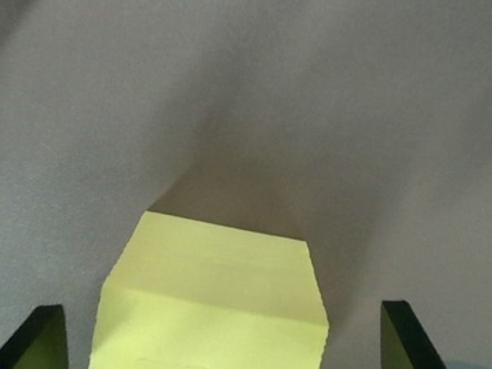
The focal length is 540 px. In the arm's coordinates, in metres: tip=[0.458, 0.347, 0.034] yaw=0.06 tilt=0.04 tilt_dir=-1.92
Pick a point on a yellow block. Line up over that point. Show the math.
Yellow block: pixel (210, 338)
Going straight down, the gripper lands at: (224, 311)
Error right in the picture ≈ -0.002 m
Error up in the picture ≈ 0.007 m (measured in the arm's xy plane; from this camera angle, the point appears below the landing spot)
Picture right, in the arm's axes = (cos(yaw), sin(yaw)) = (cos(0.06), sin(0.06)) = (0.998, 0.060)
Picture up, in the arm's axes = (-sin(yaw), cos(yaw)) = (-0.060, 0.998)
Move = error right * picture right + error up * picture up = -0.002 * (0.998, 0.060) + 0.007 * (-0.060, 0.998) = (-0.002, 0.007) m
Target = tip + move = (0.458, 0.347) + (-0.002, 0.007) = (0.456, 0.354) m
Distance to move = sqrt((-0.002)^2 + 0.007^2) = 0.007 m
Lined up to begin with (within 0.02 m)? 0.007 < 0.02, so yes
